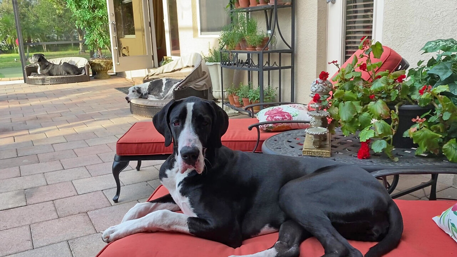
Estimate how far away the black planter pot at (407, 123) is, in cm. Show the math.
Edges: (412, 104), (412, 147)
Actual span ≈ 25.4 cm
Span in the image = 147 - 104 = 43 px
Focal length ≈ 380 px
Distance = focal length · actual span / span in the image = 380 · 25.4 / 43 = 224.5 cm
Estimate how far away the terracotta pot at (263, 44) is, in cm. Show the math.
Edges: (264, 37), (264, 50)
Actual span ≈ 19.3 cm
Span in the image = 50 - 37 = 13 px
Distance = focal length · actual span / span in the image = 380 · 19.3 / 13 = 564.2 cm
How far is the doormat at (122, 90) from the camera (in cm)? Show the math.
Edges: (115, 88), (131, 86)
Actual span ≈ 40.4 cm
Span in the image = √((131 - 115)² + (88 - 86)²) = 16 px
Distance = focal length · actual span / span in the image = 380 · 40.4 / 16 = 959.5 cm
